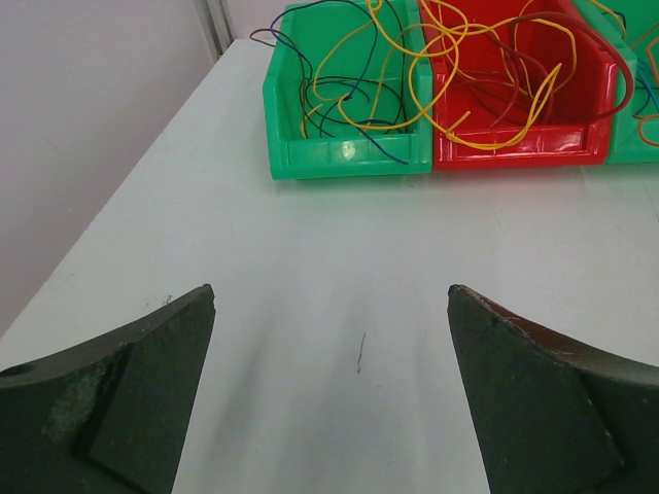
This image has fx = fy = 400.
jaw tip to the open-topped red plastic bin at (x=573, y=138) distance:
23.5 centimeters
